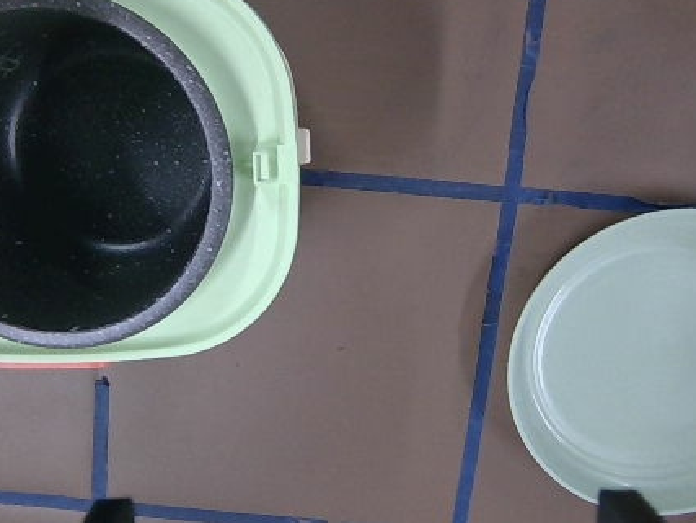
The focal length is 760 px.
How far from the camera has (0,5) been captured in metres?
0.268

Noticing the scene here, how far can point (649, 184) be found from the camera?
47.0 centimetres

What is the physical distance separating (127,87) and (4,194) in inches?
3.24

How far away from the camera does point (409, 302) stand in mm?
484

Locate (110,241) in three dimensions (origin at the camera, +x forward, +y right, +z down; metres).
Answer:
(0.399, -0.127, -0.010)

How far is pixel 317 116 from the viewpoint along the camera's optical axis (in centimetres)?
45.3

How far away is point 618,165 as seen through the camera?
18.36 inches

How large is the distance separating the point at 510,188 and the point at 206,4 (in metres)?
0.242

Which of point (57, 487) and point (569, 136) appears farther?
point (57, 487)

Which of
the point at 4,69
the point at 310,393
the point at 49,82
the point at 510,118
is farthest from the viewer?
the point at 310,393

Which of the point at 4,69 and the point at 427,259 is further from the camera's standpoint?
the point at 427,259

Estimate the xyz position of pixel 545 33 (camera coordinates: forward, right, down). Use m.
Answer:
(0.446, 0.115, -0.133)

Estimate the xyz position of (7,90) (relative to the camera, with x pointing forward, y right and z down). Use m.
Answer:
(0.356, -0.165, -0.083)

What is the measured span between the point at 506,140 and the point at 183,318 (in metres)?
0.239

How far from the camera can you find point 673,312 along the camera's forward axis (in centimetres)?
48.2

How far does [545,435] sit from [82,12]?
37.3cm

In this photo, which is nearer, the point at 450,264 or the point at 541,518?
the point at 450,264

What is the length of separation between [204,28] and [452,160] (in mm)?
210

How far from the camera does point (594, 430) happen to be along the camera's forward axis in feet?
1.636

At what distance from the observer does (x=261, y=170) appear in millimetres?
297

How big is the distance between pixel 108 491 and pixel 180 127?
0.267 meters

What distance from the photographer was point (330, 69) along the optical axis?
447mm

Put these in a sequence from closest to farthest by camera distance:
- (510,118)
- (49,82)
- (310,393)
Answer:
1. (49,82)
2. (510,118)
3. (310,393)
